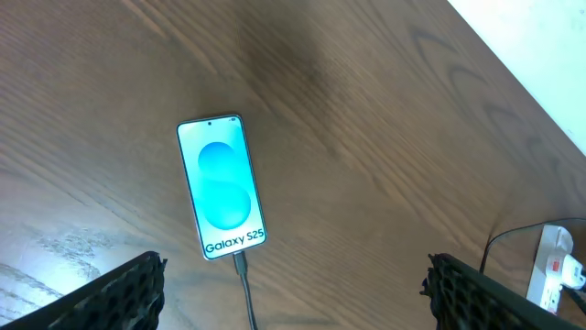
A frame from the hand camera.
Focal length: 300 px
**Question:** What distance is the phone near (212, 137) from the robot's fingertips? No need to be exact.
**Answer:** 24 cm

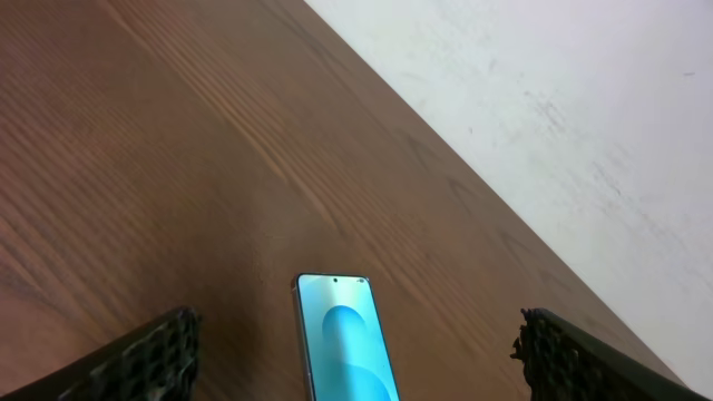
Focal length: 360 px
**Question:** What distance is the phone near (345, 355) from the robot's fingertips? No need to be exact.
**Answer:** 17 cm

